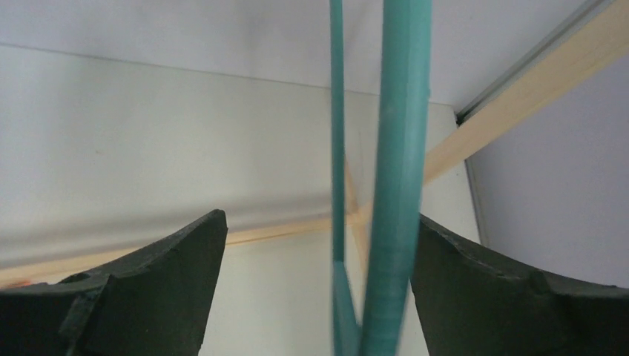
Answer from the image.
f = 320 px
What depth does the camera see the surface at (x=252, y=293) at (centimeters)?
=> 46.5 cm.
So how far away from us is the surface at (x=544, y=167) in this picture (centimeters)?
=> 52.4 cm.
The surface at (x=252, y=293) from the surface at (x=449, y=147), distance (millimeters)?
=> 339 mm.
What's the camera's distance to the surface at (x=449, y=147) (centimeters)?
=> 29.0 cm.
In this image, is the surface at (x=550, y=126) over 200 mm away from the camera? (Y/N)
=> Y.
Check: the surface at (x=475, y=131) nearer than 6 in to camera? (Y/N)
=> N.
